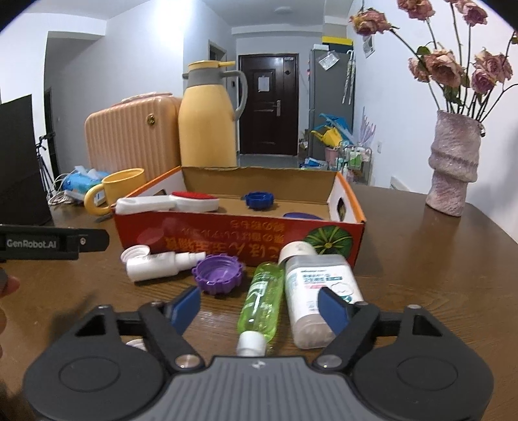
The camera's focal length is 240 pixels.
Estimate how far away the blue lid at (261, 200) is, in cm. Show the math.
Actual size: about 5.1 cm
Edge pixels: (245, 200), (273, 200)
Apparent size = 273 - 245 = 28 px
Distance from the camera = focal length * actual size / apparent size = 240 * 5.1 / 28 = 43.7 cm
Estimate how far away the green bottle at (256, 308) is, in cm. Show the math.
Actual size: about 3.1 cm
Edge pixels: (243, 306), (278, 313)
Apparent size = sqrt((278 - 243)^2 + (313 - 306)^2) = 36 px
Distance from the camera = focal length * actual size / apparent size = 240 * 3.1 / 36 = 20.7 cm
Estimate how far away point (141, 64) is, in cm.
218.1
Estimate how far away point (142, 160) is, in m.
0.54
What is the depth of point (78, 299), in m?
0.22
